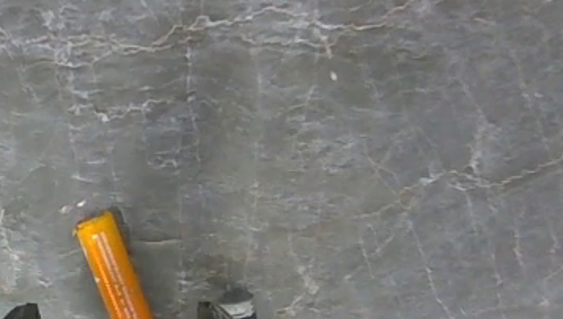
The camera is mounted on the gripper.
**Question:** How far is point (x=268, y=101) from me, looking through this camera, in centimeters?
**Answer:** 18.2

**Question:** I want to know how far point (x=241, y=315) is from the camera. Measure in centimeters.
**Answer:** 18.2

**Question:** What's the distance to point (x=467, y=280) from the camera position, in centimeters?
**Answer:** 20.1

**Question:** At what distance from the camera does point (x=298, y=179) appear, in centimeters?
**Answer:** 18.6

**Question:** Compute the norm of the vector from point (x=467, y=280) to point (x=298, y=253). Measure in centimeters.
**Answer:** 4.8

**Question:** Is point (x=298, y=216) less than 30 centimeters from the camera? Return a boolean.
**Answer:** true

